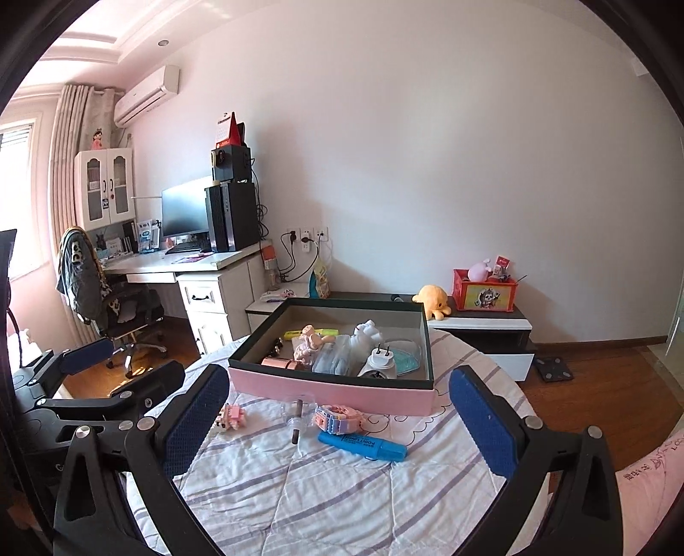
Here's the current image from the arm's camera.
Input: Estimate the distance between the camera and the brown stopper located at (297, 421).
a: 28.6cm
b: 81.4cm
c: 137.2cm
d: 48.2cm
Output: a
Input: Order the box located at (334, 391) and the striped cloth located at (342, 505) by distance to the camera: which is closest?
a: the box
b: the striped cloth
Output: b
Input: Camera-to-blue marker located at (364, 445) range?
a: 12.5cm
b: 6.2cm
c: 25.2cm
d: 3.1cm
Output: c
Input: Compute the norm of the vector from the striped cloth located at (342, 505) to the pink brick-built toy located at (338, 421).
a: 9.7cm
b: 6.1cm
c: 3.9cm
d: 2.5cm
Output: a
